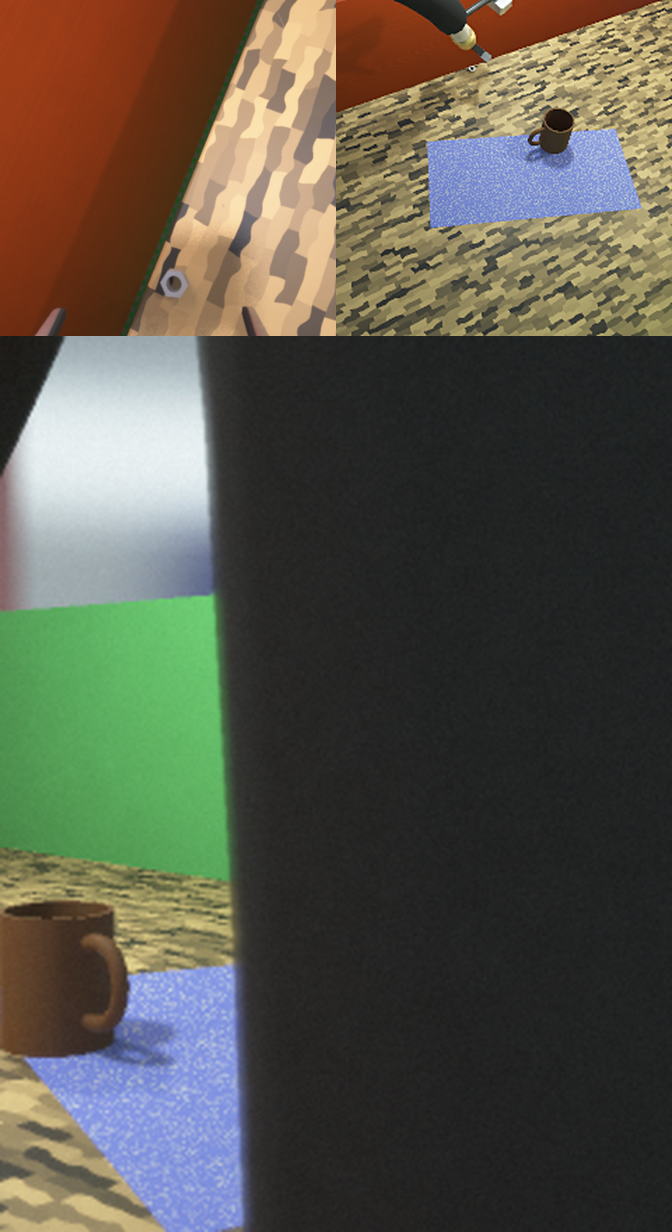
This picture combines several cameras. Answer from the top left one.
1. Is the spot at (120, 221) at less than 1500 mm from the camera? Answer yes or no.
yes
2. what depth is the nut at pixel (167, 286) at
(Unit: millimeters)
180 mm
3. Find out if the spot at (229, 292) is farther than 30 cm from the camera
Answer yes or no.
no
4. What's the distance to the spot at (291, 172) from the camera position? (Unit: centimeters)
18.2 cm
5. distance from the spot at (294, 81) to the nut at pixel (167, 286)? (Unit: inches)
6.6 in
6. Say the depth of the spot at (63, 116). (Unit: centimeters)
36.1 cm
